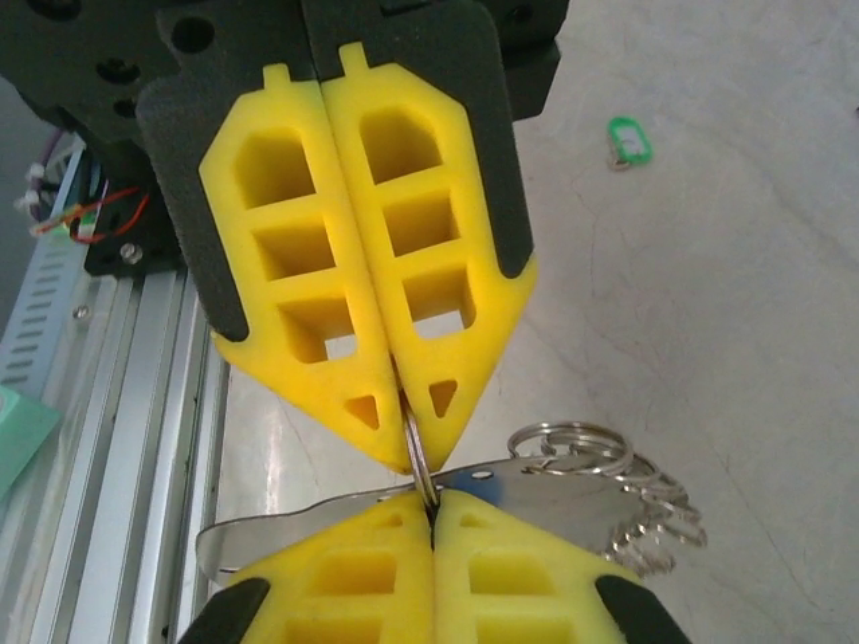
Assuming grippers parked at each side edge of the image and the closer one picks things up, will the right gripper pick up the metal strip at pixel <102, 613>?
No.
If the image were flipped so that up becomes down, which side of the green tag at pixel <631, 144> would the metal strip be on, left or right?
Left.
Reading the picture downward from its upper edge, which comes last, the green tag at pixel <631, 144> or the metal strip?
The metal strip.
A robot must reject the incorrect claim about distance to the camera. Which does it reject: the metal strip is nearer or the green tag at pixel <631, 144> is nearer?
The green tag is nearer.
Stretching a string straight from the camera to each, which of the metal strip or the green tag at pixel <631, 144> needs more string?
The green tag.
